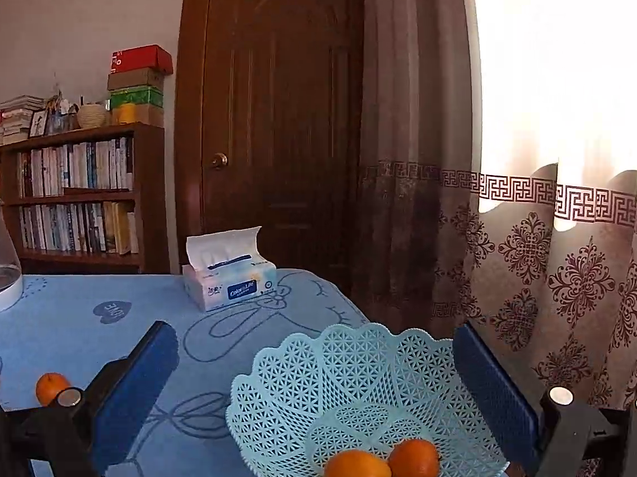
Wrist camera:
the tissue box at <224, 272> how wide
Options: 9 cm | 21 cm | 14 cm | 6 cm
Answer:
14 cm
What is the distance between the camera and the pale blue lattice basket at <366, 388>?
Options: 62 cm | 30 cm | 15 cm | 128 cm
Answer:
30 cm
